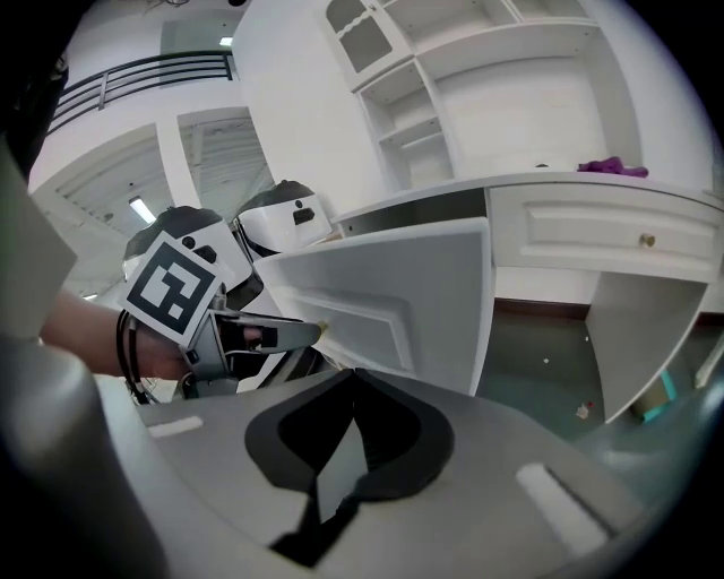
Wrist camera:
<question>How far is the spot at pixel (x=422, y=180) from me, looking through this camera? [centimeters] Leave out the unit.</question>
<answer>75.6</answer>
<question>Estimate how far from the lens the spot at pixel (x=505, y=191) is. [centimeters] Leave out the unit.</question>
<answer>19.8</answer>
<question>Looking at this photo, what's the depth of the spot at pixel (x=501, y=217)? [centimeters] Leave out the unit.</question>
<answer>22.3</answer>
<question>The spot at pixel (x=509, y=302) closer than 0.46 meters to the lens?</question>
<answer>No</answer>
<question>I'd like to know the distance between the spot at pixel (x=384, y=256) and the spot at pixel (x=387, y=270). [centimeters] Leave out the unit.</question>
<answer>1.1</answer>
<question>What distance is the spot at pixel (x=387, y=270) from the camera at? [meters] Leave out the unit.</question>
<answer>0.112</answer>
